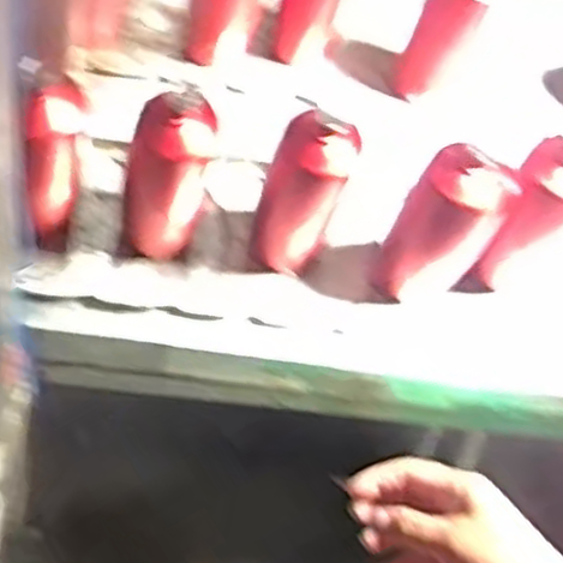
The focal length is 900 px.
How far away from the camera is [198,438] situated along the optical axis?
4.550 ft

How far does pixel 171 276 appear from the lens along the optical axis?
85.0cm

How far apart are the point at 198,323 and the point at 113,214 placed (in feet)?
0.435

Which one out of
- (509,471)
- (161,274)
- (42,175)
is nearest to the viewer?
(42,175)

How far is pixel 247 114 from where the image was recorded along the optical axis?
3.283ft

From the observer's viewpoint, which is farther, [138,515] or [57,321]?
[138,515]

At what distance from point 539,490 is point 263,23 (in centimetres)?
88.9

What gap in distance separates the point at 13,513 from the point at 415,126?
797 mm

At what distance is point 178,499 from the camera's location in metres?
1.380

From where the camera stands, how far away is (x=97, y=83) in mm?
916

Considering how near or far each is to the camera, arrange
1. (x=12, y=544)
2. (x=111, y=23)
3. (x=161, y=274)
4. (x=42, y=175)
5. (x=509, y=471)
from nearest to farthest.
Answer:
(x=42, y=175)
(x=161, y=274)
(x=111, y=23)
(x=12, y=544)
(x=509, y=471)

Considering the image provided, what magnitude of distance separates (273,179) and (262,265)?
96 millimetres

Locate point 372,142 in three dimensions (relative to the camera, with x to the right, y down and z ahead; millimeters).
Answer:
(103, -159, 1031)

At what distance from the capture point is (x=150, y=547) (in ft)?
4.512

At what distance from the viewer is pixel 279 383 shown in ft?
2.859

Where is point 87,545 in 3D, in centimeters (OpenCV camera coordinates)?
(-28.9, 38.8, 135.4)

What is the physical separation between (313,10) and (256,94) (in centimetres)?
11.2

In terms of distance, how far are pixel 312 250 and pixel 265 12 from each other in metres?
0.306

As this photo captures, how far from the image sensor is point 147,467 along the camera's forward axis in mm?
1377

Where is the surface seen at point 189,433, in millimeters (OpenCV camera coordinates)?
(-142, 229, 1388)

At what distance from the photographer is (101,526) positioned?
1.362 m

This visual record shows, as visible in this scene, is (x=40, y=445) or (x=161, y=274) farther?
(x=40, y=445)

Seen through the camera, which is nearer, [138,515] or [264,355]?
[264,355]
